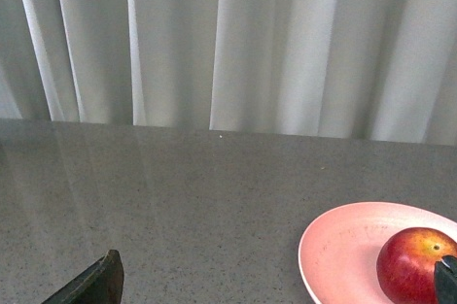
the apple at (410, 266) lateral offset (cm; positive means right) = +14.9
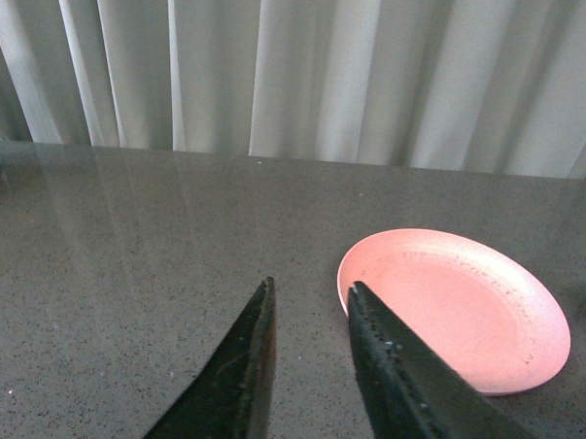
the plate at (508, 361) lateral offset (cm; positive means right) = +21.2
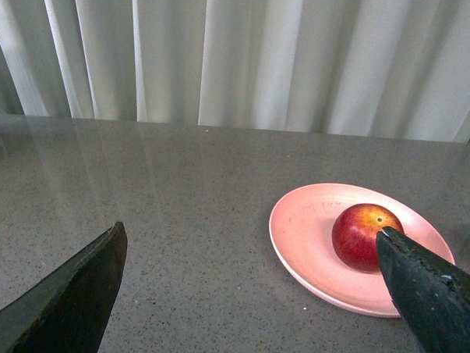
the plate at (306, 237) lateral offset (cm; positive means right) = +11.2
